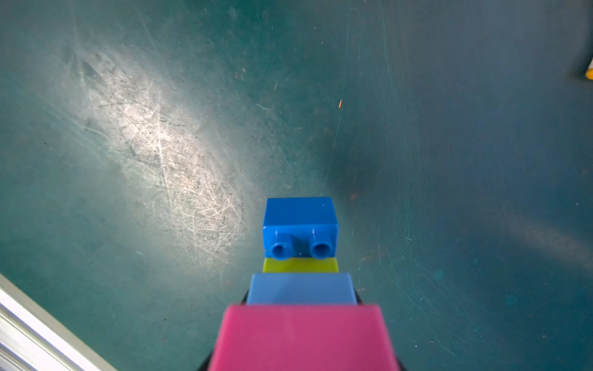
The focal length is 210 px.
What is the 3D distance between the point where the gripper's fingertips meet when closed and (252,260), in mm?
117

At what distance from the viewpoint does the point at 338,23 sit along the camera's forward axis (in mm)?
162

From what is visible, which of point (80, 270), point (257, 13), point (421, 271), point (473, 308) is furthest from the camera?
point (473, 308)

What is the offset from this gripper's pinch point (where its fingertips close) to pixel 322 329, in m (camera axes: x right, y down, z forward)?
(0.002, -0.015, -0.040)

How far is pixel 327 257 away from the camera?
90mm

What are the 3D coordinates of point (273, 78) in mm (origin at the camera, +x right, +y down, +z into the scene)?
(-17, -76, 165)

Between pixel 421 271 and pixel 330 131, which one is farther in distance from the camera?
pixel 421 271

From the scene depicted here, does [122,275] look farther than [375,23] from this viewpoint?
Yes

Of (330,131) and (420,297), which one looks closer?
(330,131)

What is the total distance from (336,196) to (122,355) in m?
0.26

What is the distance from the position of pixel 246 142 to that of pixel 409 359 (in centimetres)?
31.5

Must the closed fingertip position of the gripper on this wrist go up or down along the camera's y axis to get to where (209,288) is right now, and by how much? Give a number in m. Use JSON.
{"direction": "down", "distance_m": 0.046}

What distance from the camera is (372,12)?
0.16m

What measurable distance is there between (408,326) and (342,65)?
279 millimetres

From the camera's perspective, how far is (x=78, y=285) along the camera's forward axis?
7.20 inches

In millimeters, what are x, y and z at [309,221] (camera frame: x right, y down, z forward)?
(7, 17, 92)

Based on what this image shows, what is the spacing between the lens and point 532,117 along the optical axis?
0.674ft

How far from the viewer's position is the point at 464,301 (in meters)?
0.25

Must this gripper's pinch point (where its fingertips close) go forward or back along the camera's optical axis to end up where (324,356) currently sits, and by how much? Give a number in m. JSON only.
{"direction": "back", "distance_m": 0.045}

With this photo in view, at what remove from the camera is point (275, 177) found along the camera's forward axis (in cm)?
18.4

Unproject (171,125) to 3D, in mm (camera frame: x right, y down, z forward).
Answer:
(-97, -41, 163)

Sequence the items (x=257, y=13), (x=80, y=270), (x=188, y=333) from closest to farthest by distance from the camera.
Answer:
1. (x=257, y=13)
2. (x=80, y=270)
3. (x=188, y=333)

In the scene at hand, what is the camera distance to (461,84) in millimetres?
188

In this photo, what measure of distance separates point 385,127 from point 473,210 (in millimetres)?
137

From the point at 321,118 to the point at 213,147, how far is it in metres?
0.09

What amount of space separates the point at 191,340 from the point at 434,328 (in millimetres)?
281

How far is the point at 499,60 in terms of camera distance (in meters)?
0.19
